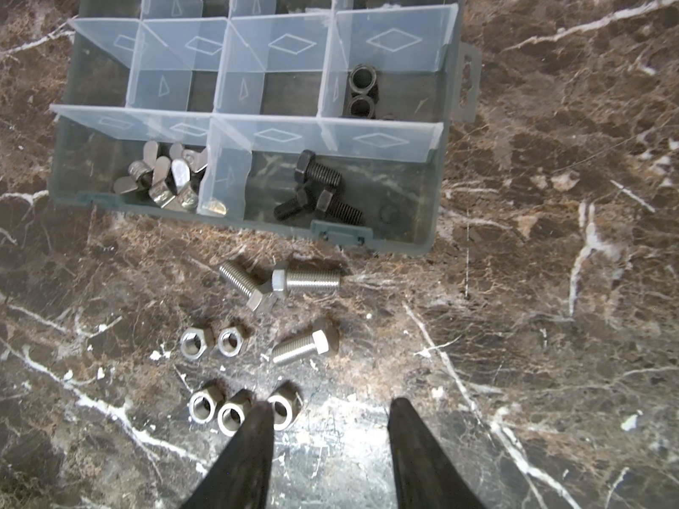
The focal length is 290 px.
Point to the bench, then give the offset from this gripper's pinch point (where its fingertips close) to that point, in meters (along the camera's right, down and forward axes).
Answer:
(586, 309), offset (0.163, -0.017, 0.097)

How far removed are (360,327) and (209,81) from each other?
240mm

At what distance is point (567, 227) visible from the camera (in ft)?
0.65

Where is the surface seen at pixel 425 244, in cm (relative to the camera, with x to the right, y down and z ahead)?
(5.1, -0.6, 17.0)

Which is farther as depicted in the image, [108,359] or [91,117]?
[108,359]

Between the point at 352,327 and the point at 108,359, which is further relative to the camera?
the point at 108,359

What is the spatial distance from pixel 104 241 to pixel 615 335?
0.41m

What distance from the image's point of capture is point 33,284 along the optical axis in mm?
283

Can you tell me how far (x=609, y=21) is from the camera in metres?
0.20

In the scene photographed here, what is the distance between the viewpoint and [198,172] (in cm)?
23.6

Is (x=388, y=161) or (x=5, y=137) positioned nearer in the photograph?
(x=388, y=161)

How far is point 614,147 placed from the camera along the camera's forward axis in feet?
0.64

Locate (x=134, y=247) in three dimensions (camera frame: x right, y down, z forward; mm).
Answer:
(-192, -6, 262)

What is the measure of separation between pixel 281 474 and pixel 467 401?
0.15 meters

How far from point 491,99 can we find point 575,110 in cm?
5.4

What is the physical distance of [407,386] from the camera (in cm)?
21.0

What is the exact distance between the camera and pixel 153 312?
254 mm

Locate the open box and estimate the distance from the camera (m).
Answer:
(260, 225), 0.183 m

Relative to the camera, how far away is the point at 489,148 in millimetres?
209
